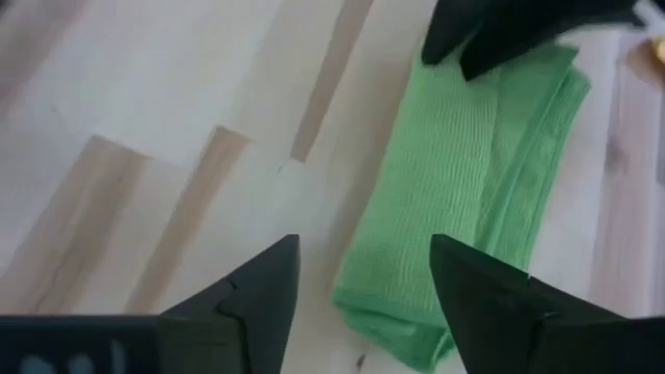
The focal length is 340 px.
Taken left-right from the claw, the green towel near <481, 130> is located 0.073 metres right.
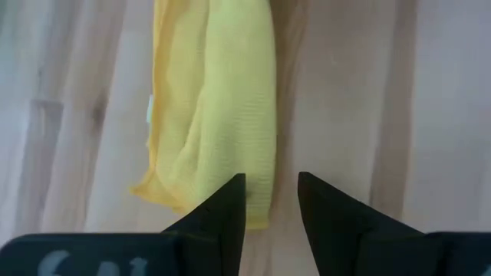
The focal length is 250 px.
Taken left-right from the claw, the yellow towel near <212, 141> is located 0.025 metres left.
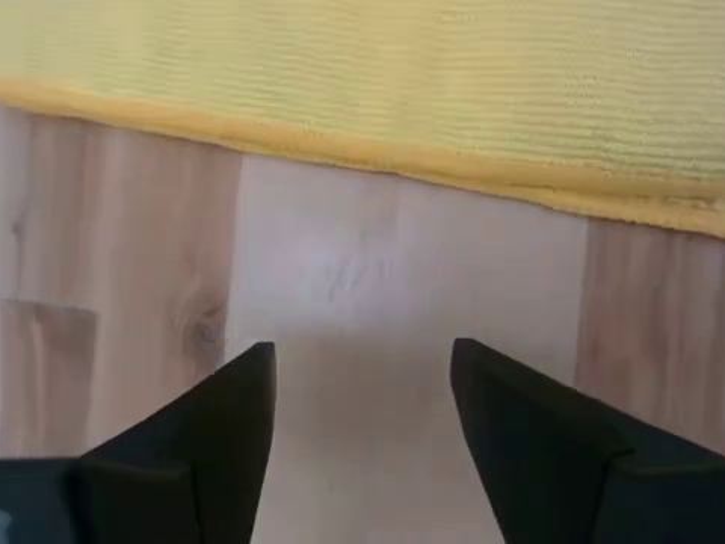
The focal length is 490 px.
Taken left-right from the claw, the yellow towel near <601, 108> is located 0.051 metres right.
